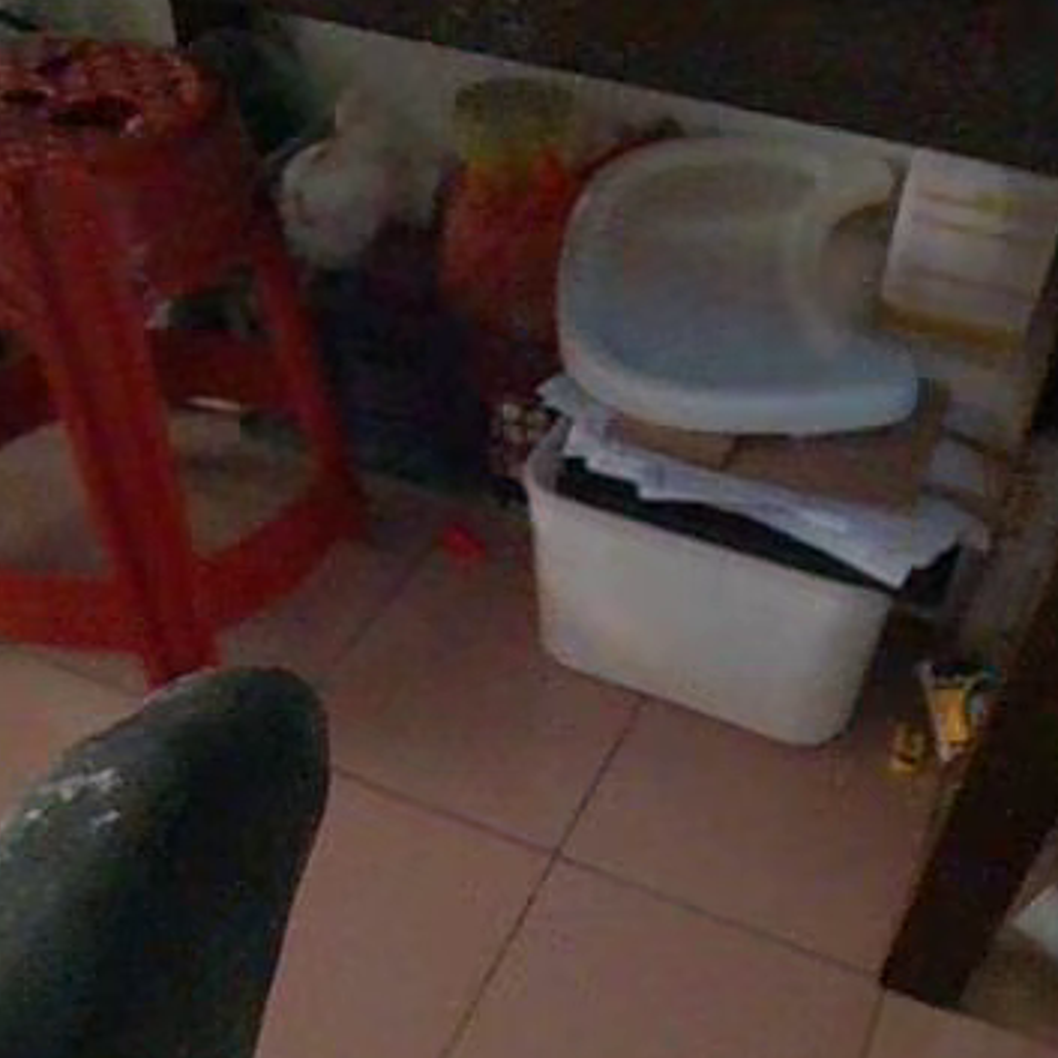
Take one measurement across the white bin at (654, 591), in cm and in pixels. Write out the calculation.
True size: about 28.4 cm
Edge pixels: (536, 531), (855, 695)
Size in the image = sqrt((855 - 536)^2 + (695 - 531)^2) = 359 px
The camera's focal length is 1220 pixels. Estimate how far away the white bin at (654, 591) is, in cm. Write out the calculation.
Depth = focal length * true size / size in the image = 1220 * 28.4 / 359 = 96.5 cm
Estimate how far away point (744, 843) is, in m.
0.946
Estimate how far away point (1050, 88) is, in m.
0.453
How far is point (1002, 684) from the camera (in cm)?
64.1
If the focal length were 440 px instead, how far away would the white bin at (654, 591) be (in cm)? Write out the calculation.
Depth = focal length * true size / size in the image = 440 * 28.4 / 359 = 34.8 cm
